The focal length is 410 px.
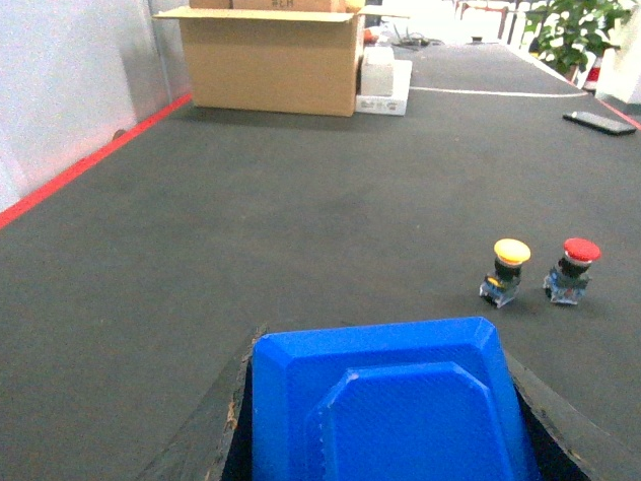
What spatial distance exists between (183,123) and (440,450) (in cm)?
114.3

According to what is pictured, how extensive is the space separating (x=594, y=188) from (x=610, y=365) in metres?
0.49

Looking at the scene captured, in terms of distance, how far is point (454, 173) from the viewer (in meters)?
0.84

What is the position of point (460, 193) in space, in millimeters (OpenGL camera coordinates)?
(262, 88, -762)

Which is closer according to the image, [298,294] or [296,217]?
[298,294]

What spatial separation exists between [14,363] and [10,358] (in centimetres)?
1.2

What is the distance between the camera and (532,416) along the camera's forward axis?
7.0cm

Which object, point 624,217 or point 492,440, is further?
point 624,217

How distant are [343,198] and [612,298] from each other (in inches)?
16.84

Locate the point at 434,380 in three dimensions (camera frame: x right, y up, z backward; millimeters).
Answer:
(18, -22, -65)

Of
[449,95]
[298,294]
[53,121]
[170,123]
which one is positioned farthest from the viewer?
[449,95]

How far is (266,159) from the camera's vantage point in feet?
2.91

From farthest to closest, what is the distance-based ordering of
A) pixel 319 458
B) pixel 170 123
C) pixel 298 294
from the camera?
pixel 170 123 → pixel 298 294 → pixel 319 458

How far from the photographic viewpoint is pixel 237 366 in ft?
0.25

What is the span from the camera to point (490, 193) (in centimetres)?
76.3

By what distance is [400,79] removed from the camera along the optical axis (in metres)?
1.30

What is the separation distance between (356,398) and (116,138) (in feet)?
3.61

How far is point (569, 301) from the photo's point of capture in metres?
0.50

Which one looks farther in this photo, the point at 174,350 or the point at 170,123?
the point at 170,123

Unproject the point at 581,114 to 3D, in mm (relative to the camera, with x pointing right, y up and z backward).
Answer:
(731, 355, -1136)

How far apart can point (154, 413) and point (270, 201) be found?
423 millimetres

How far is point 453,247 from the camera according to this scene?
60.8 cm

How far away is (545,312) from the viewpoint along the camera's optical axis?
1.599 ft
